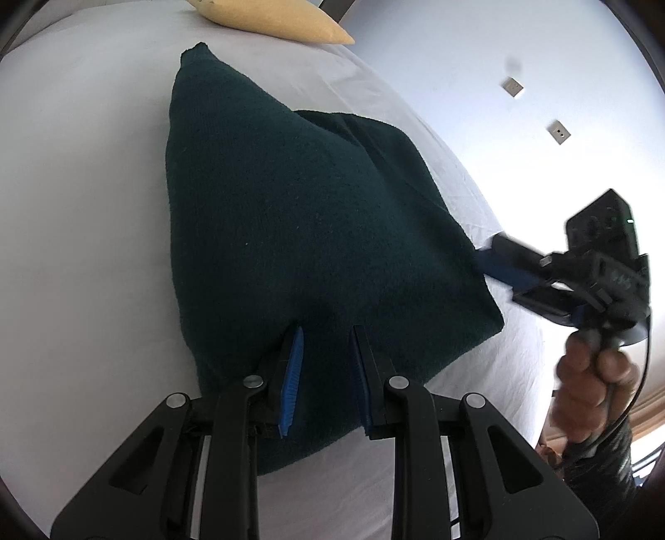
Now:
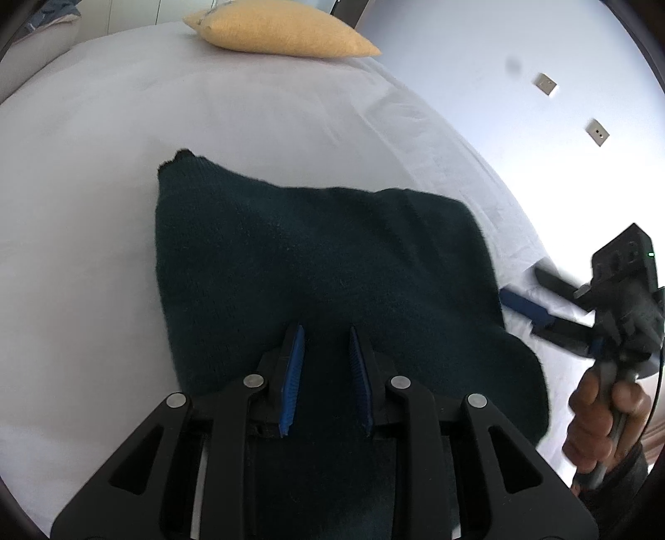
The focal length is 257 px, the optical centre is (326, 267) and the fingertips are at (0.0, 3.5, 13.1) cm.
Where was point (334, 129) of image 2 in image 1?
[300, 86]
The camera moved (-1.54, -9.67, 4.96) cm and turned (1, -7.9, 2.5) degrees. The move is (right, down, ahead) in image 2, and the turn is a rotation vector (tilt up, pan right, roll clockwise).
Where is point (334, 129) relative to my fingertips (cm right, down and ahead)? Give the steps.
Same point in image 1: (300, 86)
Lens distortion: too large to triangulate
Estimated depth ~ 23.1 cm
Right of the camera ~ 0.8 cm
Down from the camera ~ -13.9 cm
Offset = (right, down, depth) - fingertips = (0.8, -13.9, 23.1) - (0.0, 3.5, 13.1) = (0.8, -17.4, 10.0) cm
Would closing now pinch that exact spot? no
